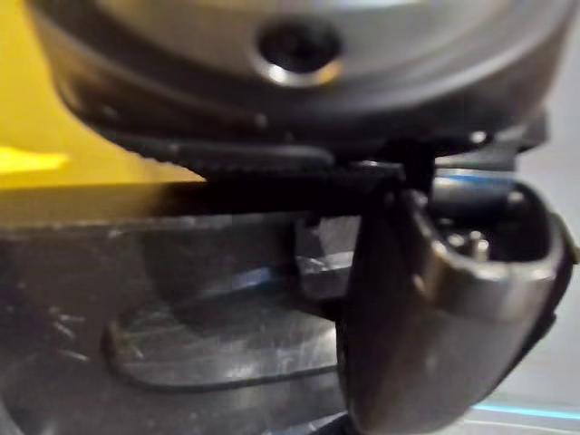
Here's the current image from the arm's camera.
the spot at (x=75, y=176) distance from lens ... 11.7 cm.
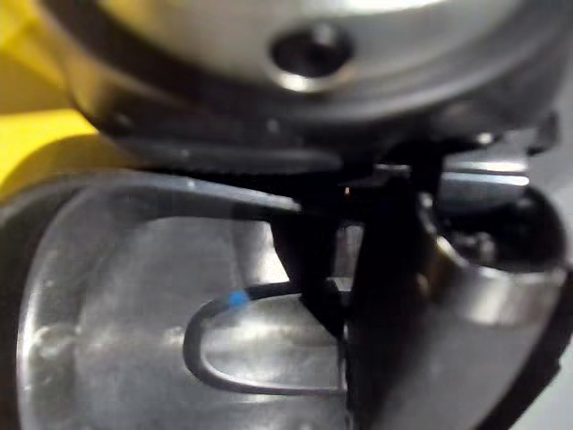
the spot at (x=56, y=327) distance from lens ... 6.7 cm.
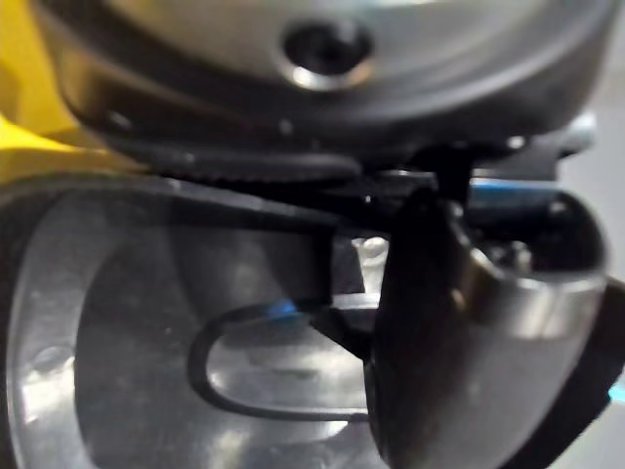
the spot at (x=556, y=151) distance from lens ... 5.1 cm.
